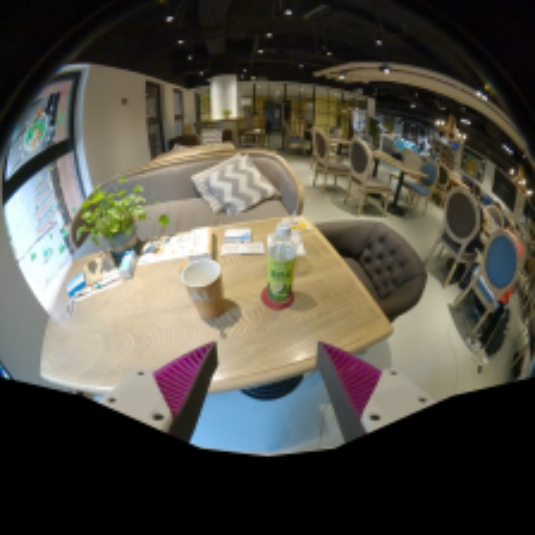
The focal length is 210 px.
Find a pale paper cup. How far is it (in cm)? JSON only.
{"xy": [206, 287], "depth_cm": 41.8}
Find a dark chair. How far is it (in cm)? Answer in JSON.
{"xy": [383, 259], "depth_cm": 93.3}
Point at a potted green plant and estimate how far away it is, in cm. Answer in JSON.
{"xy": [111, 220], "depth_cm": 55.1}
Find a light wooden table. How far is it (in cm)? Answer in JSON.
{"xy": [144, 323], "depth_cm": 47.2}
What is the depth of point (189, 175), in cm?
145.5
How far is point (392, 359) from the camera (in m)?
1.075
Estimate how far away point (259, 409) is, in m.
0.900
